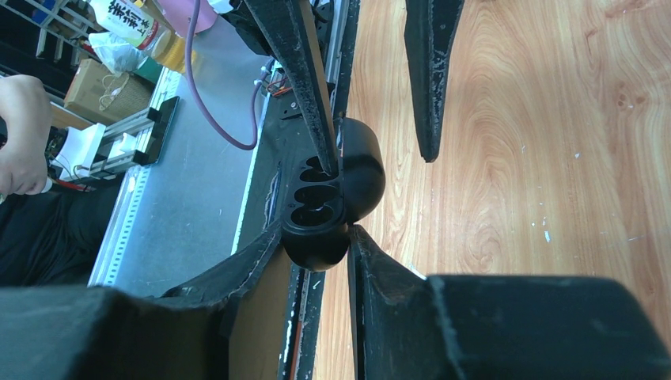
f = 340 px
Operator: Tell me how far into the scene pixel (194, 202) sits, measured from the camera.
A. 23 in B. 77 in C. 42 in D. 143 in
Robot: A. 23 in
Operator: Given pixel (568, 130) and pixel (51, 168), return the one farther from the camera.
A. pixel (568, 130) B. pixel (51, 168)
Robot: B. pixel (51, 168)
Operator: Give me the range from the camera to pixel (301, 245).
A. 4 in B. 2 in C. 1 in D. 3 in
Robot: A. 4 in
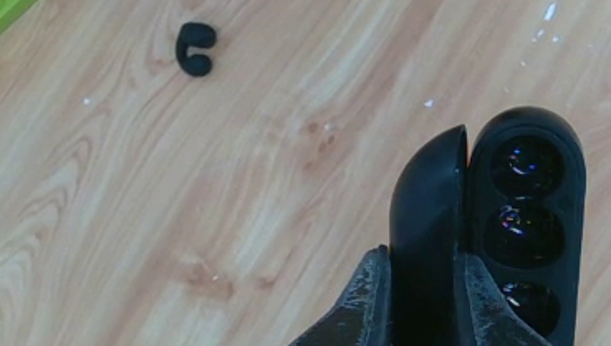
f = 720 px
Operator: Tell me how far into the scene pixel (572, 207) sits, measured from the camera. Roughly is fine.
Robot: 5 in.
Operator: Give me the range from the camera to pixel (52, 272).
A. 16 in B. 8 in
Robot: A. 16 in
